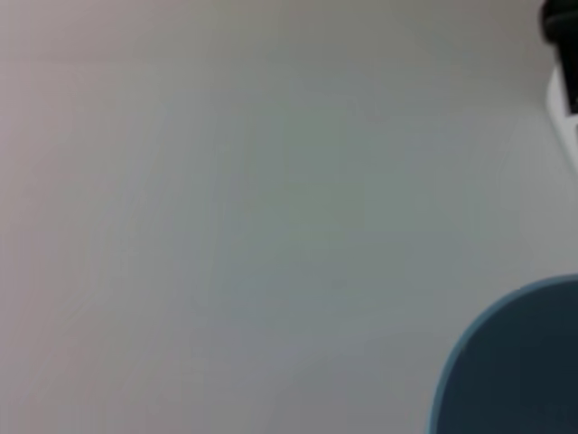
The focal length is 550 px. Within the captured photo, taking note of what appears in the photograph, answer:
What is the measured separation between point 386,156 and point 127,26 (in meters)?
0.381

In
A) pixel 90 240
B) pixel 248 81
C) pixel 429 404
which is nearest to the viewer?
pixel 429 404

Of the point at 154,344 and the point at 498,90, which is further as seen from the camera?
the point at 498,90

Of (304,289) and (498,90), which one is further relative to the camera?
(498,90)

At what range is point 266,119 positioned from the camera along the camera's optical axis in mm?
631

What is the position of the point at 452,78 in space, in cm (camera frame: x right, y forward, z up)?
(20.7, 67.7, 17.2)

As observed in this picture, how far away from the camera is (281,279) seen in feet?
1.668

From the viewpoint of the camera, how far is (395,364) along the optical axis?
0.450 meters

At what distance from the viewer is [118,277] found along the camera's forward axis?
1.710 feet

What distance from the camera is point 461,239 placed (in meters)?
0.538

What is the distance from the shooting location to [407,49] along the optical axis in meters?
0.705

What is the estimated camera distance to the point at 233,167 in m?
0.590

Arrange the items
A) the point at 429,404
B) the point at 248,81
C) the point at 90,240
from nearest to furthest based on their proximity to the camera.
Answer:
the point at 429,404, the point at 90,240, the point at 248,81

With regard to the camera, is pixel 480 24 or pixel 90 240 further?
pixel 480 24

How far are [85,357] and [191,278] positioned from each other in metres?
0.112

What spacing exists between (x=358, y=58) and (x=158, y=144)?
0.274 metres

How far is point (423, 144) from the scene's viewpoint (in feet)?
2.015

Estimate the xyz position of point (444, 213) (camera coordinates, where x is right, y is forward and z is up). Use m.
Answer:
(0.163, 0.557, 0.006)

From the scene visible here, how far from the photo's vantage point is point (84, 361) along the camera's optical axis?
0.474m

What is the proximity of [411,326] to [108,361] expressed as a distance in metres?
0.260

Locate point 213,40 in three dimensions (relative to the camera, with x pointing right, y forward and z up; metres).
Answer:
(-0.089, 0.711, 0.230)

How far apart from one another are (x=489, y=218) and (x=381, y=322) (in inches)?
6.74

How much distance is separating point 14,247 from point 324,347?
12.44 inches
